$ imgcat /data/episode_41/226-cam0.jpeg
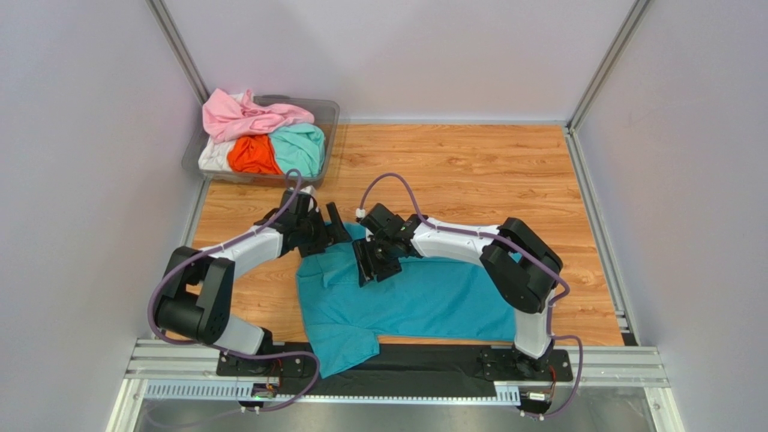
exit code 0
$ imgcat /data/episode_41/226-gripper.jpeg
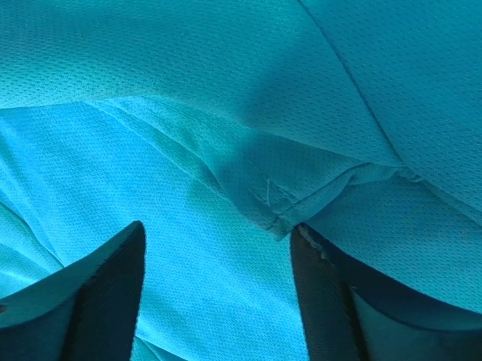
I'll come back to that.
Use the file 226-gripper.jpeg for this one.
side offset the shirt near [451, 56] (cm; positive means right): +6
